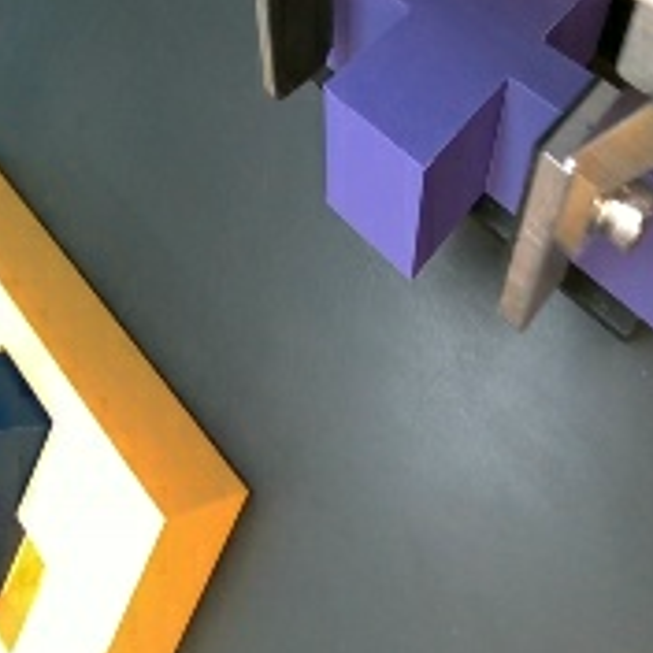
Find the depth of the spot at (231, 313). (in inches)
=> about 10.2 in
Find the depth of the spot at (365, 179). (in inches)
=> about 5.6 in
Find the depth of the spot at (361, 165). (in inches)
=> about 5.5 in
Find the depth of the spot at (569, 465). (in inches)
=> about 7.7 in
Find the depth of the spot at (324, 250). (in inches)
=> about 9.5 in
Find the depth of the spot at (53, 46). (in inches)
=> about 12.6 in
